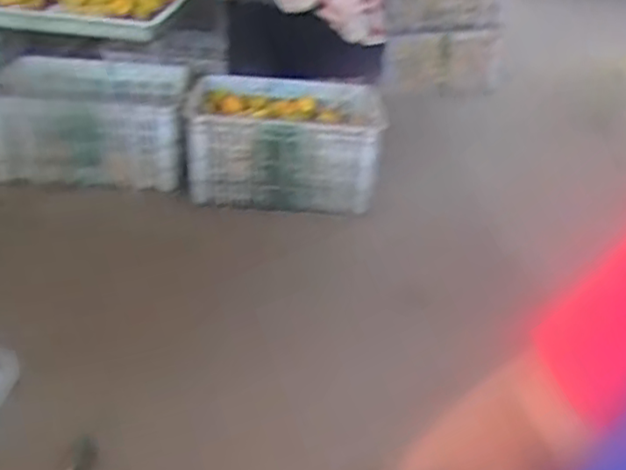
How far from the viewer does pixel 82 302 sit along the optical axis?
1.593 meters

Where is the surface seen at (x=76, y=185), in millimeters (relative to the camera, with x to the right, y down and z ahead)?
(-620, -130, 1713)

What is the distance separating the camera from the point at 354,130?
1767 millimetres

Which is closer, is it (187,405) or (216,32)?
(187,405)

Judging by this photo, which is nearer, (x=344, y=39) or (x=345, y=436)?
(x=345, y=436)

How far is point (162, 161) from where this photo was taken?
1.783 m

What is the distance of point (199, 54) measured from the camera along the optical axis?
2.359 m

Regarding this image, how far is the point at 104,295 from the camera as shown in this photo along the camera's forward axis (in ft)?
5.402

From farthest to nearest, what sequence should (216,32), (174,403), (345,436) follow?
(216,32)
(345,436)
(174,403)

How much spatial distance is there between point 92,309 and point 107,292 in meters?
0.056

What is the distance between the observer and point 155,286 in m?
1.746

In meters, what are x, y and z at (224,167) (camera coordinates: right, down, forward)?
(-0.235, -0.181, 1.742)

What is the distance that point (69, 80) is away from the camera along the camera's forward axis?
76.14 inches

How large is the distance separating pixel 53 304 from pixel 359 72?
3.895 feet

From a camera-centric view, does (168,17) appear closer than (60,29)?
No

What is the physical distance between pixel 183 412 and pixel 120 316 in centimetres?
30.1

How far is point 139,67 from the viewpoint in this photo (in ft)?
6.693

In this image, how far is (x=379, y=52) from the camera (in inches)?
87.40

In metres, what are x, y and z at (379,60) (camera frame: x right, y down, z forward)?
(0.226, -0.595, 2.234)

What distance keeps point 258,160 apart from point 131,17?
2.112 feet

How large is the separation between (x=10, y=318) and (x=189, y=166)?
0.596 m

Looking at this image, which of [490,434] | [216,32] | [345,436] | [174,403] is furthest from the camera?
[216,32]

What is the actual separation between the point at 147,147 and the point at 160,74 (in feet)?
1.499
